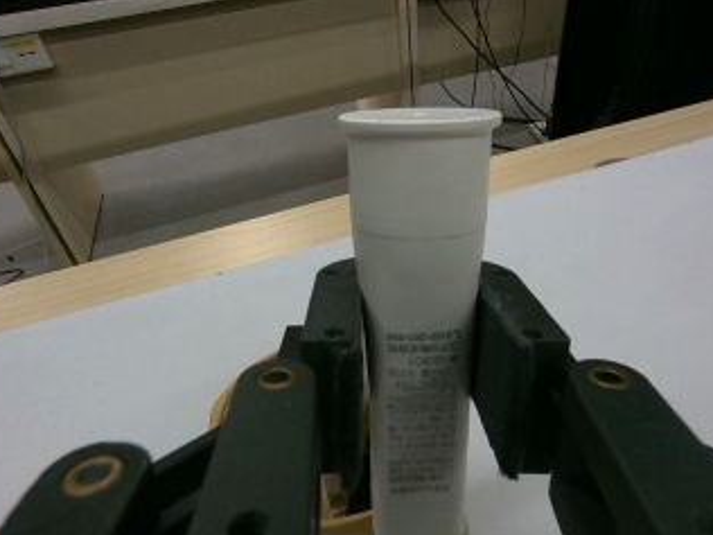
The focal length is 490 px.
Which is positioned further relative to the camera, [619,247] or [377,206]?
[619,247]

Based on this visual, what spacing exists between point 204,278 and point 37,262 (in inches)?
67.05

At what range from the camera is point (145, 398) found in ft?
0.859

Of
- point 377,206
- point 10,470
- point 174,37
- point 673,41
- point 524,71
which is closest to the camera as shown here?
point 377,206

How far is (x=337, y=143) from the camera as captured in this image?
86.10 inches

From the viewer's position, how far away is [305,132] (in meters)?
2.335

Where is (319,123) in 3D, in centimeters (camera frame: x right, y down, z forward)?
(-18.0, -70.6, 240.0)

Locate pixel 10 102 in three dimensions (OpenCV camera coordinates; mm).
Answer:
(-930, -443, 1335)

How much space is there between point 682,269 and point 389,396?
0.275 meters

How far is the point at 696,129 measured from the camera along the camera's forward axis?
47.5 cm

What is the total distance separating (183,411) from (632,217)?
12.29 inches

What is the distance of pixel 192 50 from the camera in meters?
1.400

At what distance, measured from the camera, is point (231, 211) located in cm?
182.1

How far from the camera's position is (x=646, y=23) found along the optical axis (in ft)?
3.855

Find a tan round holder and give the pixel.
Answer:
[339, 515]

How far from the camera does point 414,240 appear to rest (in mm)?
80

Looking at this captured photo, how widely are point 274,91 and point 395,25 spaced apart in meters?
0.436

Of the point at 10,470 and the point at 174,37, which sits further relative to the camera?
the point at 174,37

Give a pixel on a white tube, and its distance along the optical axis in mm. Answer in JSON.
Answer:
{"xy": [418, 276], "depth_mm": 82}
